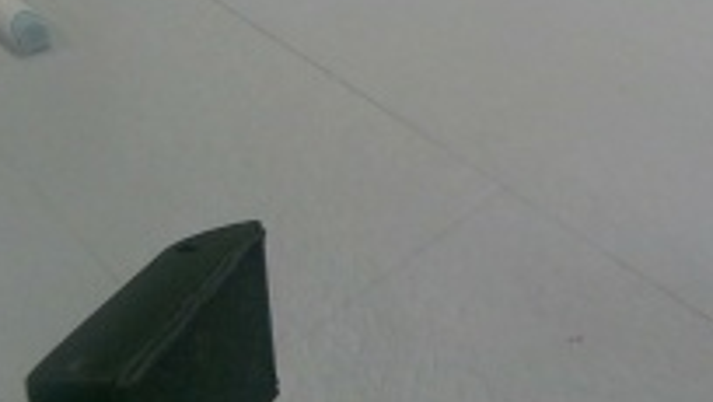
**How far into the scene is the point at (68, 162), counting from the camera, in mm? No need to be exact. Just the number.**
234

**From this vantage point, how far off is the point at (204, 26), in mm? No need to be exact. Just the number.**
285

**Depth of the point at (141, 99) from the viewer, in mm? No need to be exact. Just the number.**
254

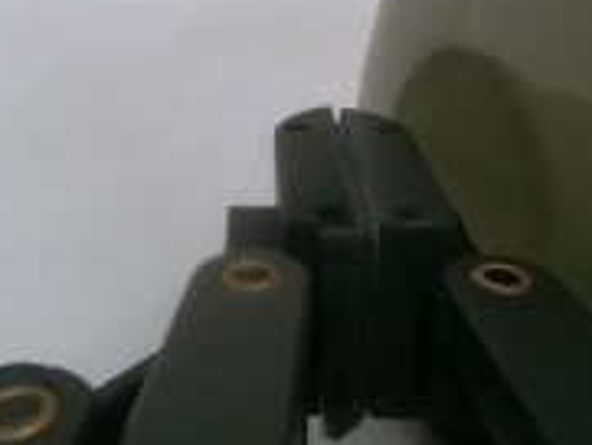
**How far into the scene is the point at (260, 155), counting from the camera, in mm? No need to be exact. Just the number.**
155

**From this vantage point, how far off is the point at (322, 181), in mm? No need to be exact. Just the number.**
100

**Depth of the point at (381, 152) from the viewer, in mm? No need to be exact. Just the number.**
105

